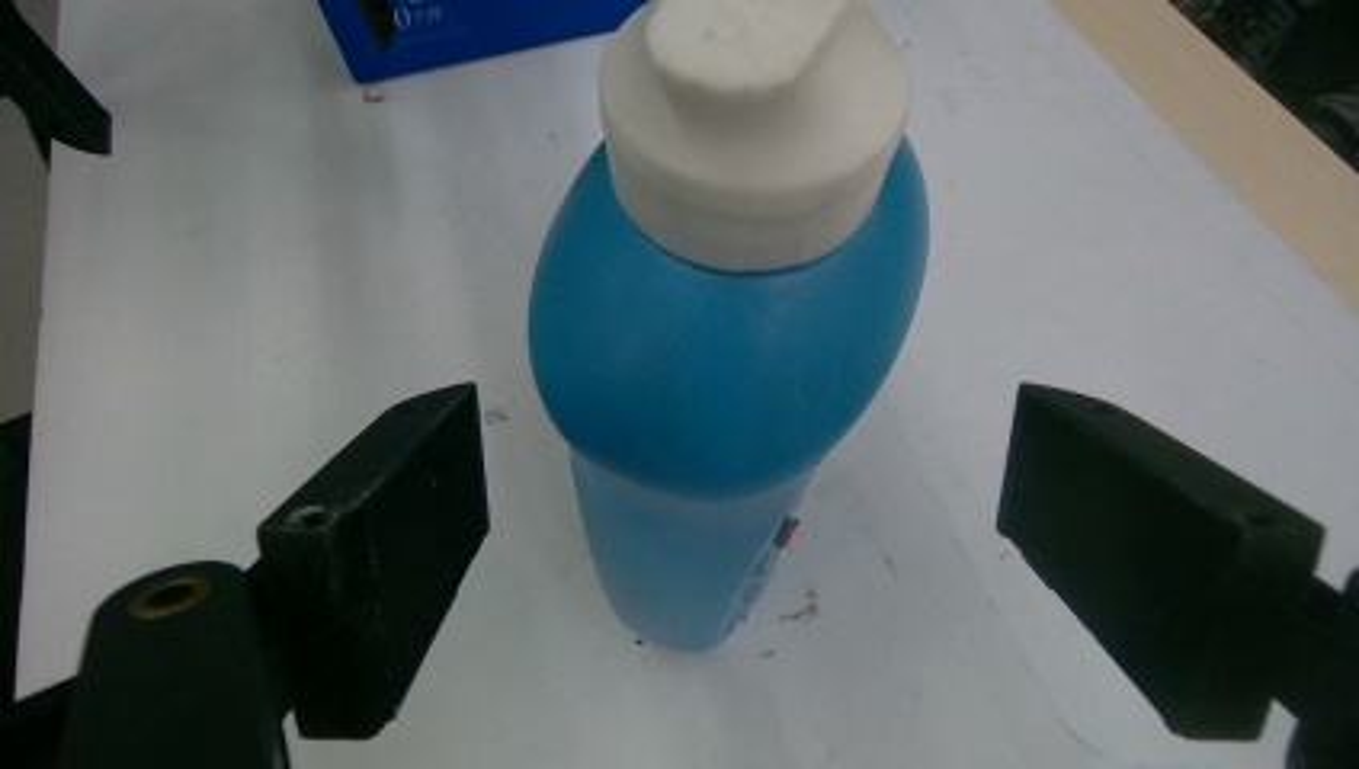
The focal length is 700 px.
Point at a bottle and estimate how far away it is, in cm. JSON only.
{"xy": [729, 280], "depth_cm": 7.7}
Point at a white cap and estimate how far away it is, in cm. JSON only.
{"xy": [751, 88], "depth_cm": 5.9}
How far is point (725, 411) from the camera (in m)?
0.082
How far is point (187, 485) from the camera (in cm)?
24.6
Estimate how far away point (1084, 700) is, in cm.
21.6
